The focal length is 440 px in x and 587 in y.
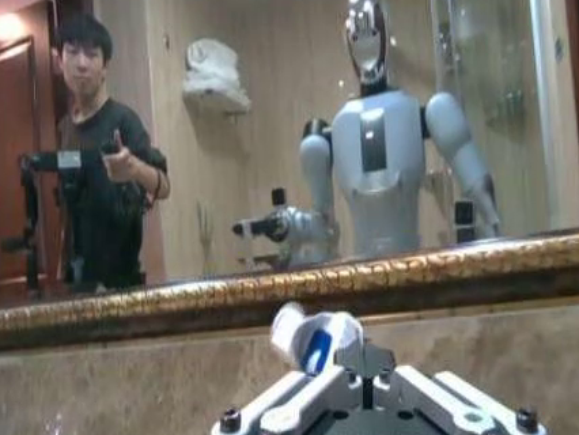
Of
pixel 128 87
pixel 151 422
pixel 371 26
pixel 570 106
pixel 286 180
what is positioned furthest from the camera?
pixel 286 180

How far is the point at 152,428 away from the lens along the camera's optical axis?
1.959ft

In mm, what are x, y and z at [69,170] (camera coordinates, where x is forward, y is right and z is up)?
(1580, -736, 119)

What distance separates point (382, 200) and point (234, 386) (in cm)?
75.6

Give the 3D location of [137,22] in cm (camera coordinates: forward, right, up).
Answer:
(216.9, -70.8, 68.9)

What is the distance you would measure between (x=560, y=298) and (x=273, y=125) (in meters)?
2.484

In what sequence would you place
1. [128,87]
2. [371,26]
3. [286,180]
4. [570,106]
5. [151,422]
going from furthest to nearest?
[286,180]
[128,87]
[570,106]
[371,26]
[151,422]

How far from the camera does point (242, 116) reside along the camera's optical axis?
9.296 ft

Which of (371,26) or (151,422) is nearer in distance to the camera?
(151,422)

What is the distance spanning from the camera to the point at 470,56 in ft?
7.853

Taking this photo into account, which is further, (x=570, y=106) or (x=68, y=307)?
(x=570, y=106)

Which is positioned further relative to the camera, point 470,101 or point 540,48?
point 470,101

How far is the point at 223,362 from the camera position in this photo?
0.560 m

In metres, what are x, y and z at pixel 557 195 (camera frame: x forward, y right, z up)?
(1.606, 1.038, 0.065)

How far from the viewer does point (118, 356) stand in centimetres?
62.3

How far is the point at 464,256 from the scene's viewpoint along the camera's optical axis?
0.440 m

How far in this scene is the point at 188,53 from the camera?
7.887 feet

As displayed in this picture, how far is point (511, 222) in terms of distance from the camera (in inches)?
89.54

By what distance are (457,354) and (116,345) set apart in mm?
449

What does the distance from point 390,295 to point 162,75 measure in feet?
6.530

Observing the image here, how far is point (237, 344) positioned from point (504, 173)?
2180mm

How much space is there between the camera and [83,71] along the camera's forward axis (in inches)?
66.84

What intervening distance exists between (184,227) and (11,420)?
158.2cm
